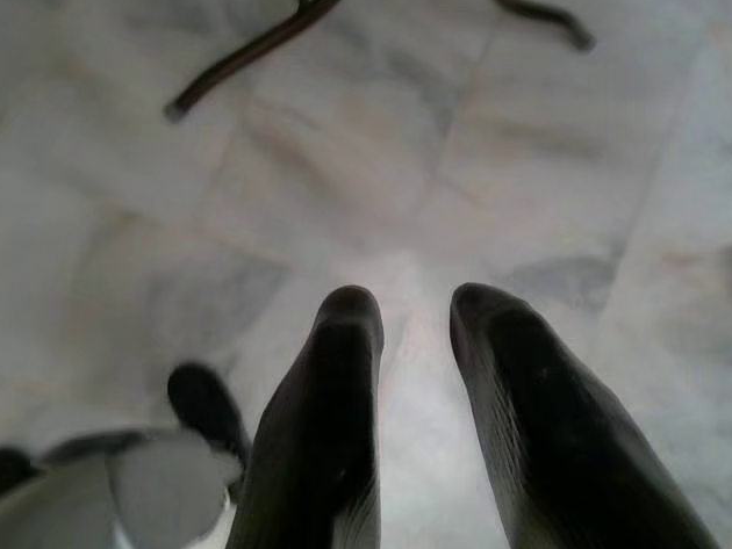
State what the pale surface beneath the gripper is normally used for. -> It is a floor, normally used for walking on and standing furniture on.
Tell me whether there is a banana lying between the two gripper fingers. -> No, there is no banana between the gripper fingers.
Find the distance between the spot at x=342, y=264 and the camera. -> Approximately 0.679 metres.
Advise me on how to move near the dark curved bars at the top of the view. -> Approach them slowly and avoid knocking them, since they may be supporting something above.
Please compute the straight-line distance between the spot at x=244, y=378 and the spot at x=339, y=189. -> My estimate is 0.300 metres.
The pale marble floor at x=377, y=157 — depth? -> Estimated at 0.700 metres.
